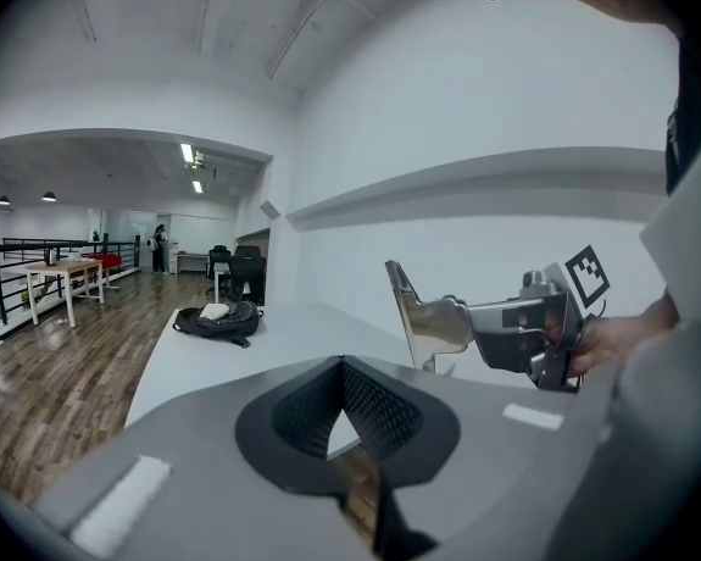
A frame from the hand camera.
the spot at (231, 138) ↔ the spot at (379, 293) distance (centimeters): 201.0
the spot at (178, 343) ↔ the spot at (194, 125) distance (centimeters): 197.1
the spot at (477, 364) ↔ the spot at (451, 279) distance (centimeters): 35.0
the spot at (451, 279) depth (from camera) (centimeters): 72.0
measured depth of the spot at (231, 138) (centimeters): 130.6
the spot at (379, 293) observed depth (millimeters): 1021
